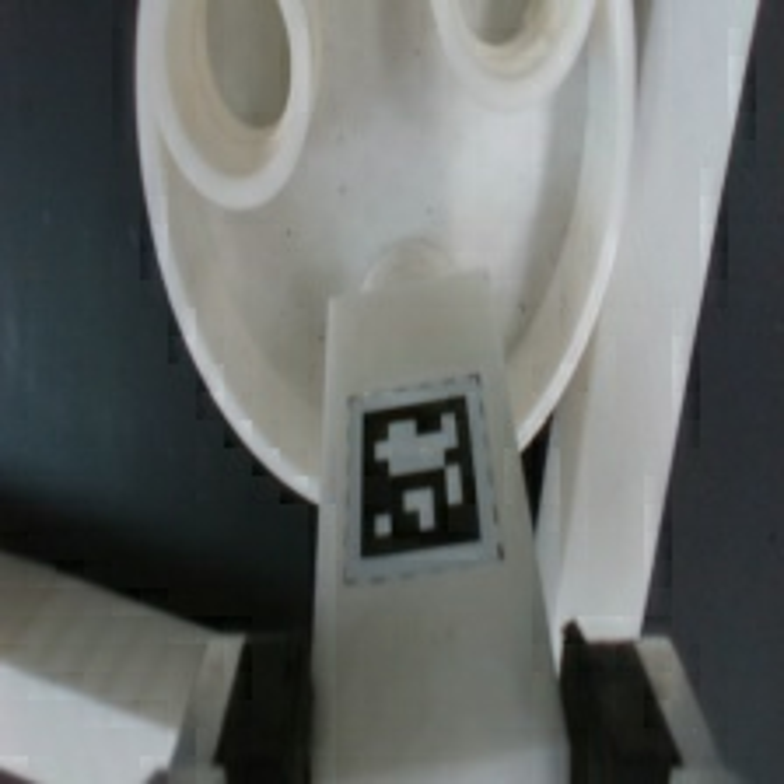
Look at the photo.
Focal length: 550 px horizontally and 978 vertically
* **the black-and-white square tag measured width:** 2.1 centimeters
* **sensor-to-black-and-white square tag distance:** 8.4 centimeters
